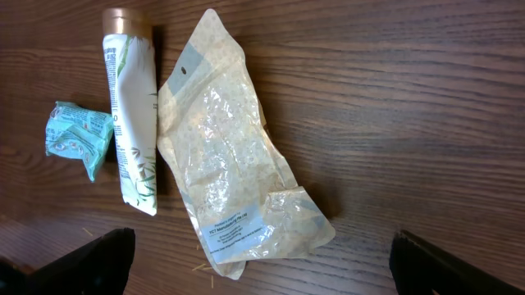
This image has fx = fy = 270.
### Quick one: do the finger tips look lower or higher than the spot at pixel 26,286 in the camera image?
Higher.

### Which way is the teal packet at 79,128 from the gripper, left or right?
Left.

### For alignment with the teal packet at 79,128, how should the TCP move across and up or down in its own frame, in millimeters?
Left by 225 millimeters, down by 44 millimeters.

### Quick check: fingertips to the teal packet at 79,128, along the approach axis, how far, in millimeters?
232 millimeters.

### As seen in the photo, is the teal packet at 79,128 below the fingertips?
No.

